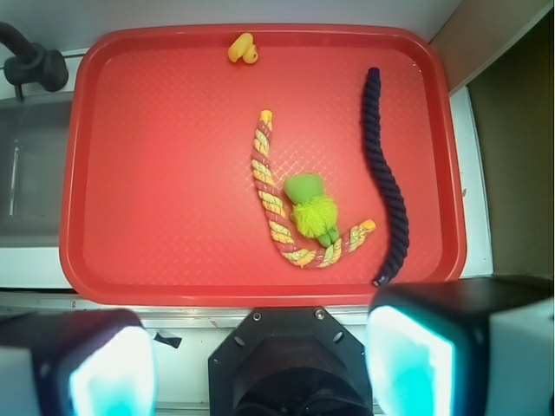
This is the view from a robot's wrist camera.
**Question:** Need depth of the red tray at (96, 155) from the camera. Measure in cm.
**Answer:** The red tray at (96, 155) appears at a camera distance of 29.9 cm.

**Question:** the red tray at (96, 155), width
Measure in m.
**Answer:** The estimated width of the red tray at (96, 155) is 0.410 m.

